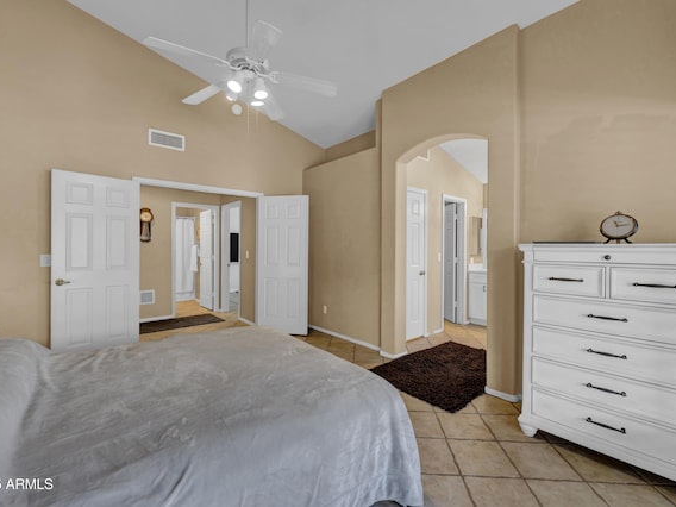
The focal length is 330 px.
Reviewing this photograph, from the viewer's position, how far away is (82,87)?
11.4 ft

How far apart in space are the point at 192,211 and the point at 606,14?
24.8ft

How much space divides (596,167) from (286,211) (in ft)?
11.6

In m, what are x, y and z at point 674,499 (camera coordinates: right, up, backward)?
(1.71, -1.25, -1.63)

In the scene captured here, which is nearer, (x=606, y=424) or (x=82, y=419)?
(x=82, y=419)

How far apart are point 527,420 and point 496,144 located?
2.10 metres

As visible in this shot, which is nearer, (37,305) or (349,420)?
(349,420)

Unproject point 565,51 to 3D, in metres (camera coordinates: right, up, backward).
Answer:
(1.70, 1.50, -2.41)

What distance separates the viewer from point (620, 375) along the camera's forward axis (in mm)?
1809

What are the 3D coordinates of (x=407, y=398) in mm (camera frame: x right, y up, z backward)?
(593, -1219, -2780)

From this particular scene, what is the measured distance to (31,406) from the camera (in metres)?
1.30

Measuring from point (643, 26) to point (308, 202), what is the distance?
3767mm

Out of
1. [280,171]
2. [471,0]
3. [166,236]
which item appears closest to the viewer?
[471,0]

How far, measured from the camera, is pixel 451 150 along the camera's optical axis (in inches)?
184

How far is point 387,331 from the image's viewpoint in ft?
12.4

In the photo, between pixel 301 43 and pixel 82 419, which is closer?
pixel 82 419

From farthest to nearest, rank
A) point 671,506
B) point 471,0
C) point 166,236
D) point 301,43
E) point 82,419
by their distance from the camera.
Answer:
point 166,236 → point 301,43 → point 471,0 → point 671,506 → point 82,419

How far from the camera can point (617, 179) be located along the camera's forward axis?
85.5 inches

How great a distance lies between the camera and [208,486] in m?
1.02

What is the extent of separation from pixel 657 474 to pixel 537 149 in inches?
85.4

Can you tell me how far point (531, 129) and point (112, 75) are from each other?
4.18 metres

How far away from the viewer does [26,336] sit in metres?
3.23

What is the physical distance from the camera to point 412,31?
2.86 metres
